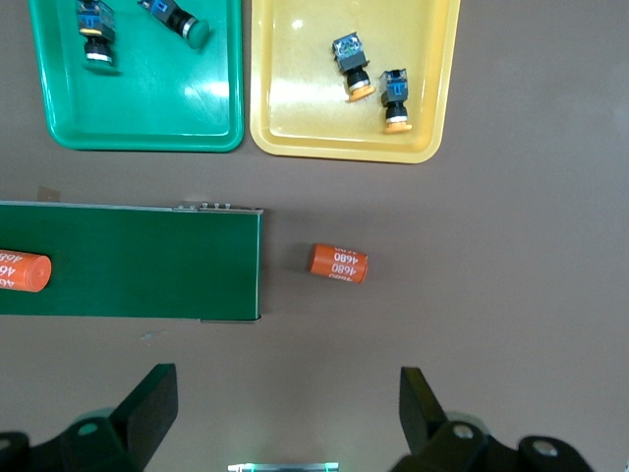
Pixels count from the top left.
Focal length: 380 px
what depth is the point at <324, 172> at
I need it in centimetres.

55.5 centimetres

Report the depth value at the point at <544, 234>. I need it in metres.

0.604 metres

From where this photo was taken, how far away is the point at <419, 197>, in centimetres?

57.4 centimetres

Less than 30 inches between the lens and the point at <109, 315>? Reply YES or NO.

YES

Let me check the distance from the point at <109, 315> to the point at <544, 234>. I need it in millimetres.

660 millimetres

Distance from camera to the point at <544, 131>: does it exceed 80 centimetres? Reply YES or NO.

NO

